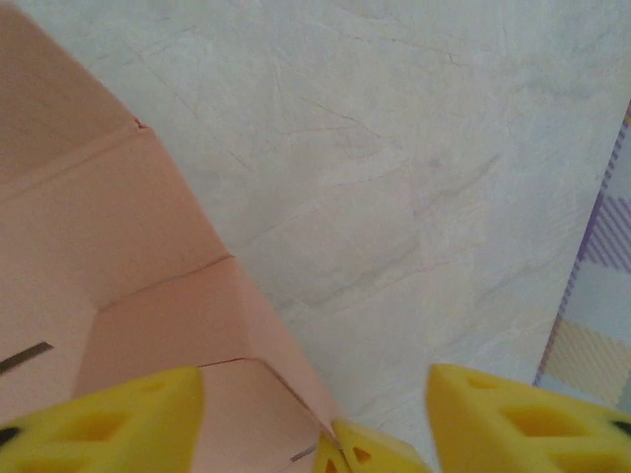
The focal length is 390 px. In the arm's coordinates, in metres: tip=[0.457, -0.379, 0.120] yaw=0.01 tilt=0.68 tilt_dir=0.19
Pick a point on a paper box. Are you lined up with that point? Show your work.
Paper box: at (121, 276)
Going straight down, the gripper lands at: (189, 279)
Offset right in the image ~ -0.022 m
Offset up in the image ~ 0.005 m
Image right, in the arm's axes = (cos(yaw), sin(yaw)) = (cos(0.01), sin(0.01)) = (1.000, 0.010)
Image up, in the arm's axes = (-sin(yaw), cos(yaw)) = (-0.010, 1.000)
Move = offset right * image right + offset up * image up = -0.022 * (1.000, 0.010) + 0.005 * (-0.010, 1.000) = (-0.022, 0.005) m
Goal = tip + move = (0.457, -0.379) + (-0.022, 0.005) = (0.435, -0.374) m
Length of the move = sqrt((-0.022)**2 + 0.005**2) = 0.023 m
Lined up (within 0.02 m)? 0.023 >= 0.02, so no
